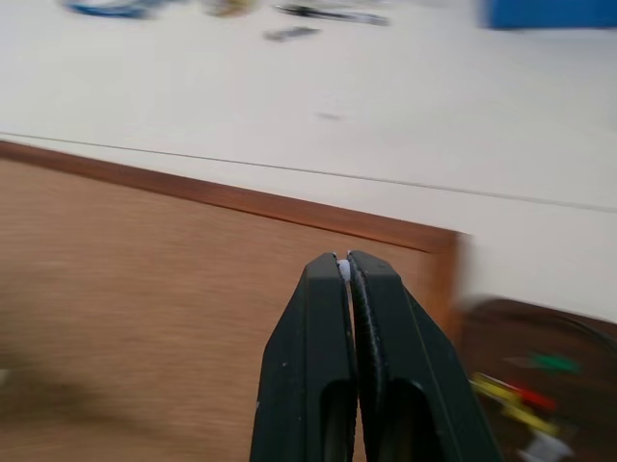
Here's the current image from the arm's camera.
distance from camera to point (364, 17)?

506 millimetres.

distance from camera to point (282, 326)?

72 millimetres.

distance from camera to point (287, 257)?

225 millimetres.

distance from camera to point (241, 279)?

218 millimetres.

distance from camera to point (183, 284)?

220 millimetres.

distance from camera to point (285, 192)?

291 millimetres.

